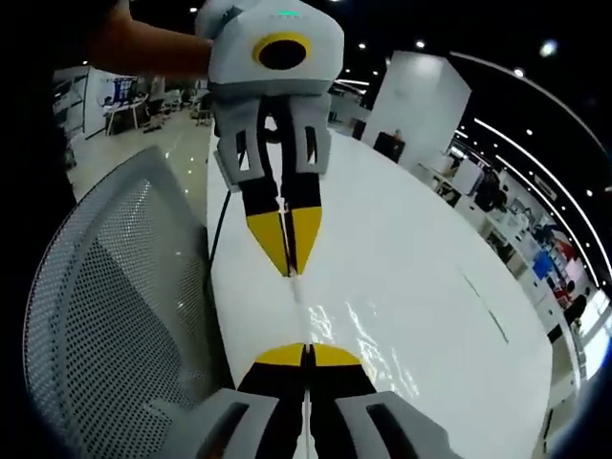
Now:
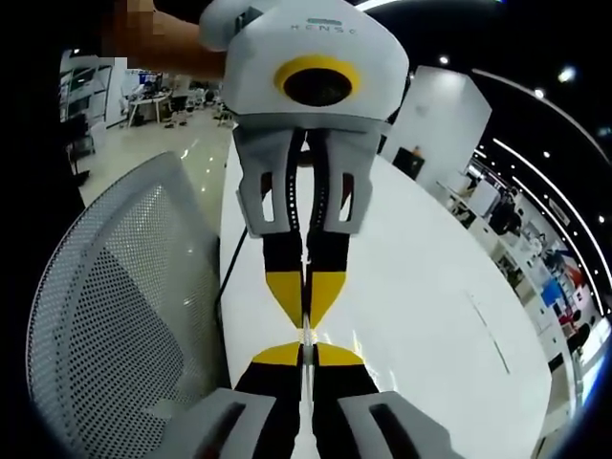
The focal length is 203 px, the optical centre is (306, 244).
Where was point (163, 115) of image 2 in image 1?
[140, 120]
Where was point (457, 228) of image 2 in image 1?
[443, 206]
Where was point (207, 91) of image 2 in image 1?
[183, 91]
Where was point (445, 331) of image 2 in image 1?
[440, 304]
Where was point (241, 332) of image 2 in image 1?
[236, 318]
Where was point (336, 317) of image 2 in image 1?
[330, 296]
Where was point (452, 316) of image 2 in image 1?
[446, 289]
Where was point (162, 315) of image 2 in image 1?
[155, 307]
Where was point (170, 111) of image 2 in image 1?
[148, 115]
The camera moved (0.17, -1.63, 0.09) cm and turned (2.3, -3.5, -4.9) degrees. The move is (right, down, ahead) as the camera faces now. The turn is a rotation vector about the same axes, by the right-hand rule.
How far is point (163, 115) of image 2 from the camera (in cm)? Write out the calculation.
In image 1: (140, 120)
Lens distortion: too large to triangulate
Estimated depth ≈ 312.7 cm
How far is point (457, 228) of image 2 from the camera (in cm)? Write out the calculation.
In image 1: (443, 206)
Lens distortion: too large to triangulate
Estimated depth ≈ 86.8 cm
